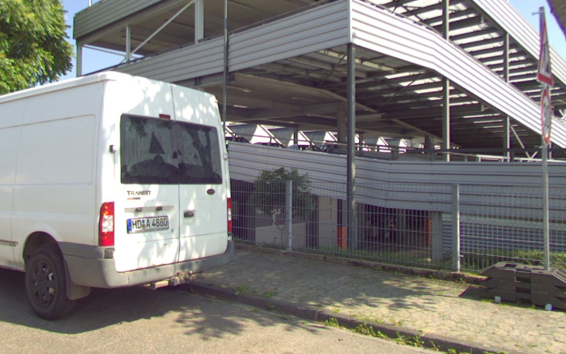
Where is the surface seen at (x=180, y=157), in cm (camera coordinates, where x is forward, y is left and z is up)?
(476, 104, 19)

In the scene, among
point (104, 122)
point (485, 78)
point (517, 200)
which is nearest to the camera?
point (104, 122)

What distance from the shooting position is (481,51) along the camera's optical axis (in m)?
21.4

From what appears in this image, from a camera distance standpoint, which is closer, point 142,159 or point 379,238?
point 142,159

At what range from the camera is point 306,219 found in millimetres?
7453

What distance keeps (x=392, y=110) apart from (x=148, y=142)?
57.3ft

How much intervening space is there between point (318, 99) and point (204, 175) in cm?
1639

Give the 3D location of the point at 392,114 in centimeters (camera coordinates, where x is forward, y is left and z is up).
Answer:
(1997, -426, 244)

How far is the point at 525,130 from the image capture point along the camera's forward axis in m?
22.3

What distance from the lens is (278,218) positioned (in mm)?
7798

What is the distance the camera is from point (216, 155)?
17.5ft

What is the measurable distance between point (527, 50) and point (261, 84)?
12024 mm

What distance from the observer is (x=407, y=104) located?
1934cm

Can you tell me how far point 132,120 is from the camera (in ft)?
13.8

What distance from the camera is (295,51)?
12.6 meters

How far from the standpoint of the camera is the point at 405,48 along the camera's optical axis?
13.5 metres

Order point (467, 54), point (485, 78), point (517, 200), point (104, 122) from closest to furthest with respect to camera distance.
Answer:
point (104, 122) < point (517, 200) < point (467, 54) < point (485, 78)

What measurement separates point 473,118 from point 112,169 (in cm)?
1916

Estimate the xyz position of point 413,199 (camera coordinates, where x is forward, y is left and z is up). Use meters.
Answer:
(11.42, -2.87, -0.47)

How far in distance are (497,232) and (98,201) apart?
9009 mm

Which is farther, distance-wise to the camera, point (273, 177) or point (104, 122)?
point (273, 177)

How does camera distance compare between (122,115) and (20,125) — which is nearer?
(122,115)

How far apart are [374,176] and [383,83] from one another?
5632mm
